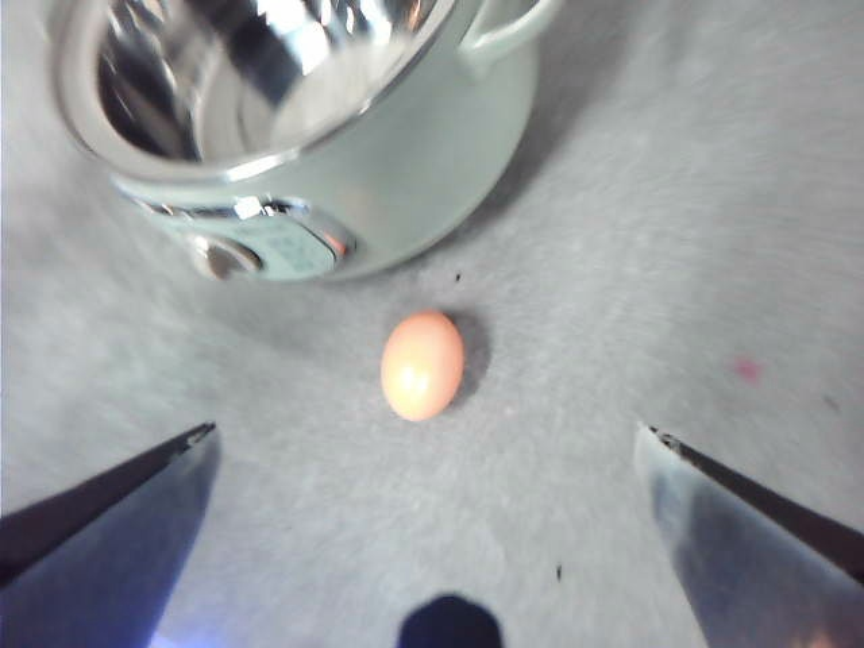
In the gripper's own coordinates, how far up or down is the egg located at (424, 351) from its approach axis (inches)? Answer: The TCP, moving up or down in the tool frame to center on the egg located at (424, 351), needs to go 2 inches down.
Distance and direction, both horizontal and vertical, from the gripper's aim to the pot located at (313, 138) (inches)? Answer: To face the pot located at (313, 138) head-on, the hand should translate 2 inches left and 2 inches up.
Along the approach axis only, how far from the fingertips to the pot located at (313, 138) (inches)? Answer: The along-axis distance from the fingertips to the pot located at (313, 138) works out to 6 inches.
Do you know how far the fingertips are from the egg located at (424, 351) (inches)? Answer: Measured from the fingertips, the egg located at (424, 351) is 7 inches away.
